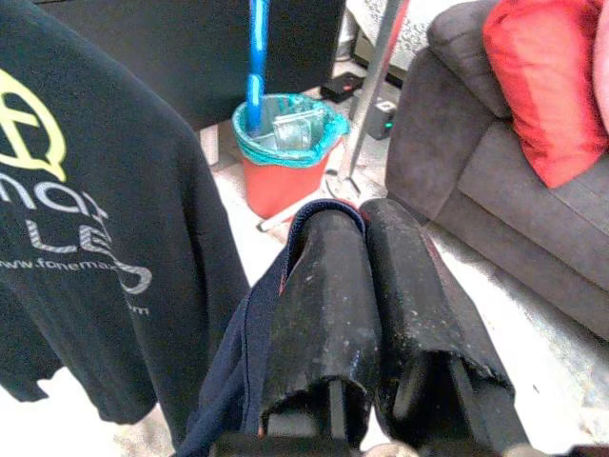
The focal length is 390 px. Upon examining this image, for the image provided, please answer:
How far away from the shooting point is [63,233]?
0.28 metres

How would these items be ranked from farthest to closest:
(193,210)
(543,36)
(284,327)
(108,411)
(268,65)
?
(268,65), (543,36), (108,411), (193,210), (284,327)

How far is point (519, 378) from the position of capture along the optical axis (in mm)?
831

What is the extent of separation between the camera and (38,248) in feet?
0.96

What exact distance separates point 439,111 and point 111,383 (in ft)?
2.54

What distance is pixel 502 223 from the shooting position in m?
0.84

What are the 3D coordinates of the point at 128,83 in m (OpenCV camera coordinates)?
(-0.084, -0.066, 0.184)

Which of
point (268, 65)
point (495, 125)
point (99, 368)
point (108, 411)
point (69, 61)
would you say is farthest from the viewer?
point (268, 65)

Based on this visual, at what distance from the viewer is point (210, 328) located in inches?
11.88

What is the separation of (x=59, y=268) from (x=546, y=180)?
0.76 m

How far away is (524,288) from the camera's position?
995 mm

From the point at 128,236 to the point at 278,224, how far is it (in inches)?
30.51

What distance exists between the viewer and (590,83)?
0.62 metres

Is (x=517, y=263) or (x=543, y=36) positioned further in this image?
(x=517, y=263)

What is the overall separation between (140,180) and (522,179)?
0.74 metres

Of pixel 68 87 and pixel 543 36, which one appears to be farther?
pixel 543 36

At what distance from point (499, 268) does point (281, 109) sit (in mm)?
710

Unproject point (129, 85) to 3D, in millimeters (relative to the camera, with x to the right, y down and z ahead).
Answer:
(-83, -65, 184)

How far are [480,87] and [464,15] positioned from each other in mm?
136

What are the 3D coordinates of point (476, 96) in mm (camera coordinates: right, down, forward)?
(339, -247, 763)

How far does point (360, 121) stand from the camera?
629 millimetres

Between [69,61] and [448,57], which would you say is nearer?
[69,61]

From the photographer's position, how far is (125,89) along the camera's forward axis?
0.602 ft
